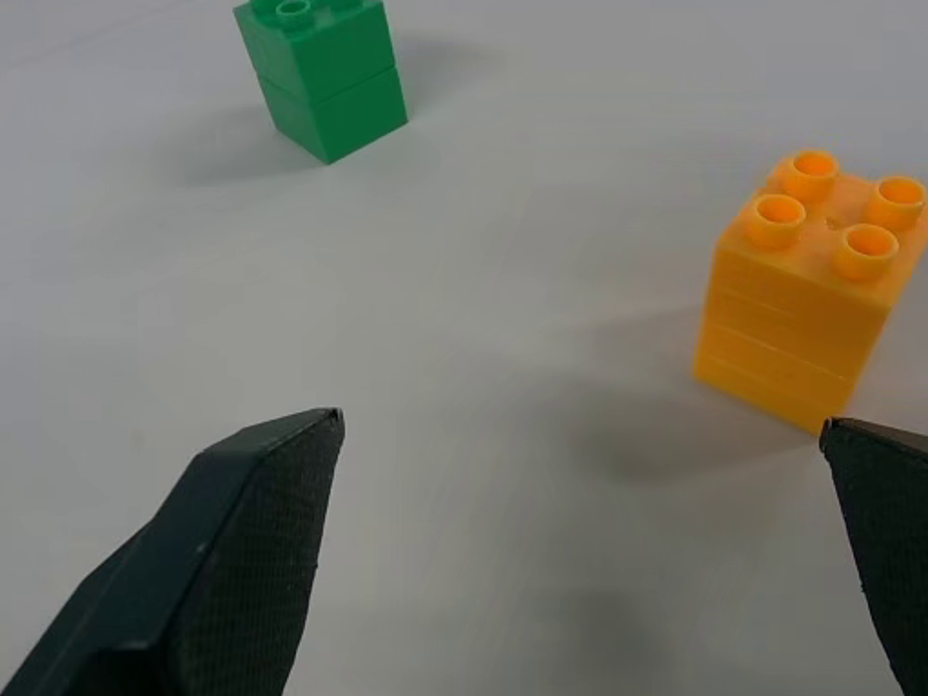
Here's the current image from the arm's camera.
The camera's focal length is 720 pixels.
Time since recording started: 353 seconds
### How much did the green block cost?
Can't tell from the photo.

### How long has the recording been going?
353 seconds

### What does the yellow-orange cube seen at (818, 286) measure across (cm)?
3.4 cm

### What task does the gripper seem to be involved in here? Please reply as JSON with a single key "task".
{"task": "picking up or stacking toy building blocks"}

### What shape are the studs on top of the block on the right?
They are short, round, hollow cylinders.

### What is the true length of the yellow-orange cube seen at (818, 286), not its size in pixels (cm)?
5.2 cm

